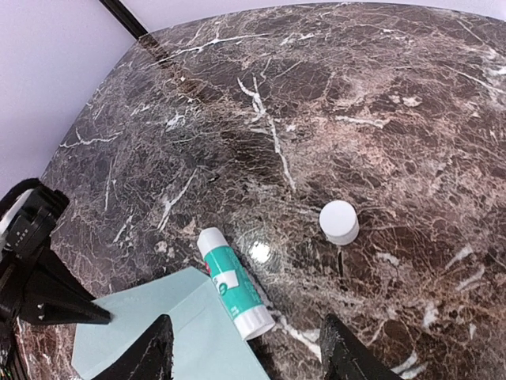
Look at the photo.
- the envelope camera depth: 17.5 centimeters
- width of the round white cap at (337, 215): 2.2 centimeters
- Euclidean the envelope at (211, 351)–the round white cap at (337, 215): 13.3 centimeters
